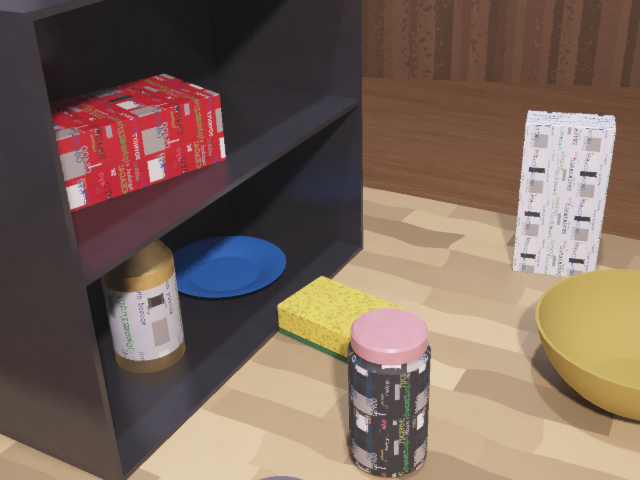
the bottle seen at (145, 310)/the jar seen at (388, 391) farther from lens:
The bottle
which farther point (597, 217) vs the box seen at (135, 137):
Point (597, 217)
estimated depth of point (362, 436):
639 millimetres
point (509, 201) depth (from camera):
2568 millimetres
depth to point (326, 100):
901 millimetres
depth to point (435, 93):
3545 millimetres
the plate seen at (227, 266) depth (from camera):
948 millimetres
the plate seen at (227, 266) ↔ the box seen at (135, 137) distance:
293 millimetres
